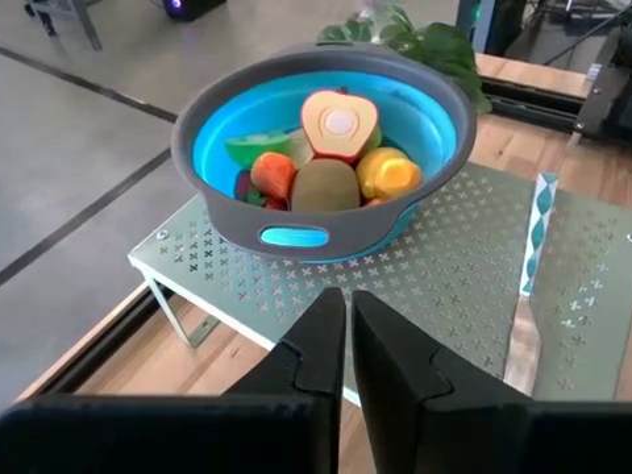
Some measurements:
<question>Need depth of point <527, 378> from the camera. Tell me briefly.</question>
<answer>It's 0.24 meters away.</answer>
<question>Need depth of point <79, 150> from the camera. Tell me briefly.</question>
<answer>It's 2.20 meters away.</answer>
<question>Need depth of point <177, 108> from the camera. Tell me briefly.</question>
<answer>It's 2.41 meters away.</answer>
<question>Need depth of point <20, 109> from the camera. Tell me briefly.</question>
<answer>It's 2.53 meters away.</answer>
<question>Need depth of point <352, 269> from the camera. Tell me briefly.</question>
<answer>It's 0.30 meters away.</answer>
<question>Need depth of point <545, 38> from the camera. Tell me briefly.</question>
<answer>It's 2.39 meters away.</answer>
